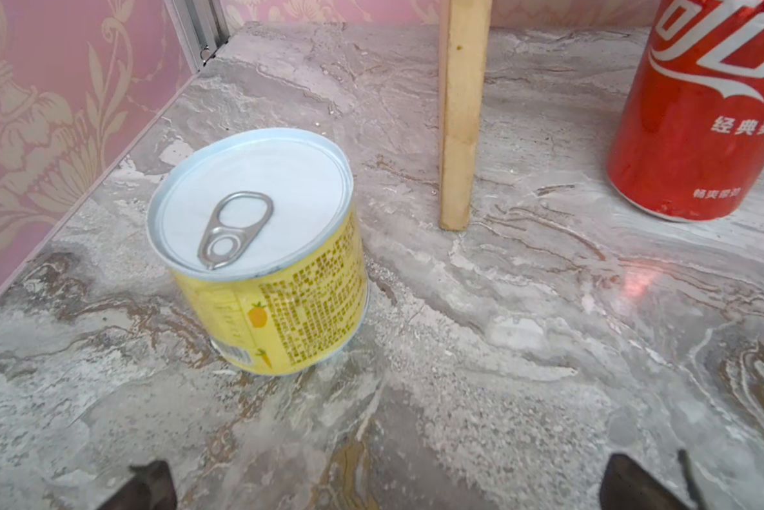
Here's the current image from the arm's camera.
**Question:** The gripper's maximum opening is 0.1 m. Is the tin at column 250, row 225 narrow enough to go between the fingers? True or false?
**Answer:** true

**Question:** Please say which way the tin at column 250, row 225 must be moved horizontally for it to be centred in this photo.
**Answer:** right

